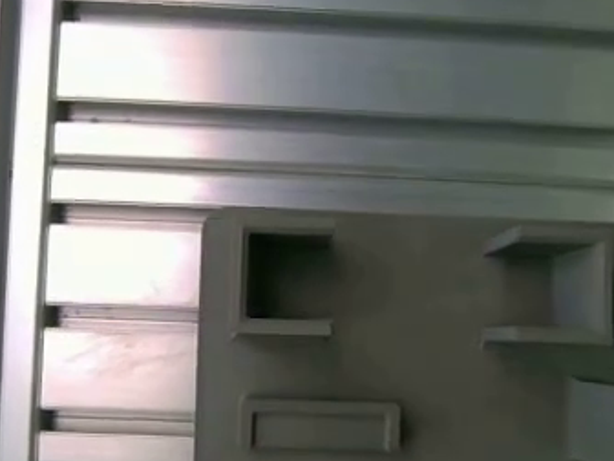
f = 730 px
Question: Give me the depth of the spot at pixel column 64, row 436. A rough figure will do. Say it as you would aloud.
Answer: Twenty-seven centimetres

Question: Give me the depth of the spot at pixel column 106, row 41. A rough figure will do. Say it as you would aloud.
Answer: Twenty-nine centimetres

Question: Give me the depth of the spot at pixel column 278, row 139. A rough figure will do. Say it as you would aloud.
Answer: Twenty-nine centimetres

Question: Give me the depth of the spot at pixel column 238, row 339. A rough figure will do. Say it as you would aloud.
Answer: Twenty-seven centimetres

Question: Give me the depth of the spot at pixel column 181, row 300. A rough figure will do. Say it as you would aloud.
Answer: Twenty-eight centimetres

